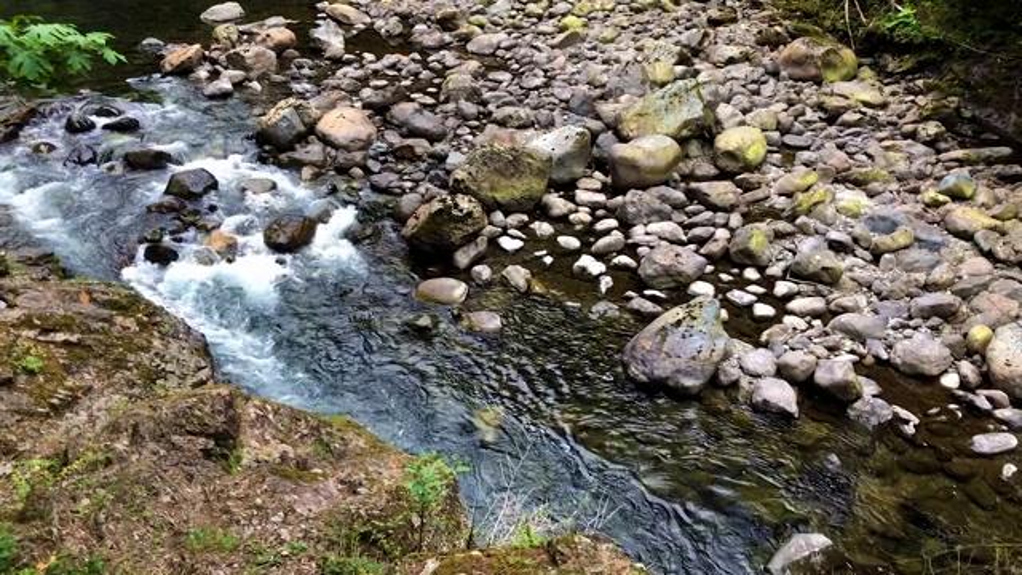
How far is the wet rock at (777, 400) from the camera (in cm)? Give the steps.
Opposite edges: (750, 397), (797, 397)
Actual size ≈ 33.0 cm
Size in the image = 797 - 750 = 47 px
Focal length ≈ 780 px
Depth = focal length × actual size / size in the image = 780 × 33.0 / 47 = 547.7 cm
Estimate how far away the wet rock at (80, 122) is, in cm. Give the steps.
Opposite edges: (64, 125), (95, 123)
Actual size ≈ 35.0 cm
Size in the image = √((95 - 64)² + (125 - 123)²) = 31 px
Depth = focal length × actual size / size in the image = 780 × 35.0 / 31 = 880.6 cm
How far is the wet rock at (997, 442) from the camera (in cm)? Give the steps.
Opposite edges: (970, 445), (1019, 441)
Actual size ≈ 32.5 cm
Size in the image = √((1019 - 970)² + (445 - 441)²) = 49 px
Depth = focal length × actual size / size in the image = 780 × 32.5 / 49 = 517.3 cm
